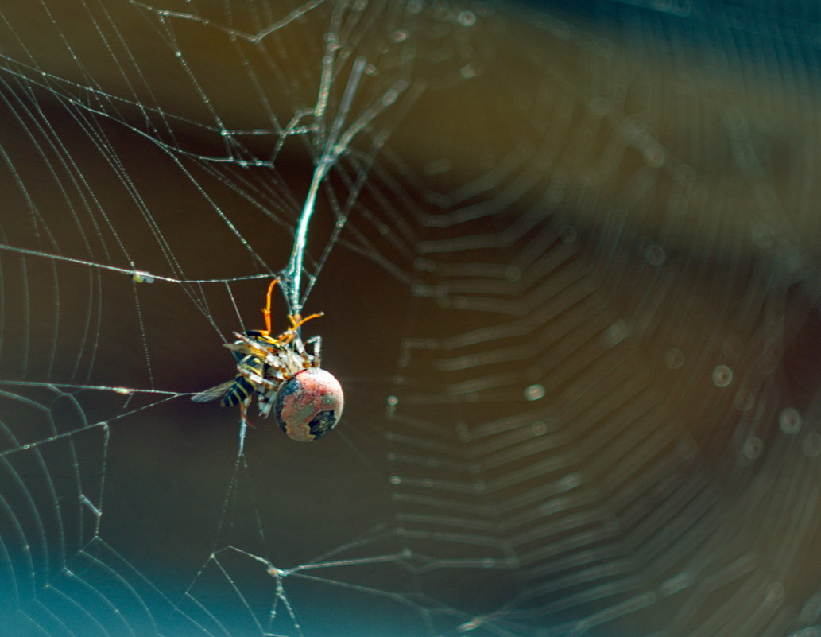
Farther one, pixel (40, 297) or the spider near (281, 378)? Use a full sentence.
When pixel (40, 297) and the spider near (281, 378) are compared by camera distance, the farther is pixel (40, 297).
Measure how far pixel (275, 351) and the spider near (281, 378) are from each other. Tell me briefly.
Straight-line distance, pixel (275, 351) to the spider near (281, 378): 0.4 cm.
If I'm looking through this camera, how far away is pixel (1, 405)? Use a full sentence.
The distance from the camera to pixel (1, 405) is 14.9 cm.
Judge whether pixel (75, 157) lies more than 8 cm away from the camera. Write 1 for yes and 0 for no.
1
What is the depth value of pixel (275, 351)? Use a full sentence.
The estimated depth of pixel (275, 351) from the camera is 11.2 cm.
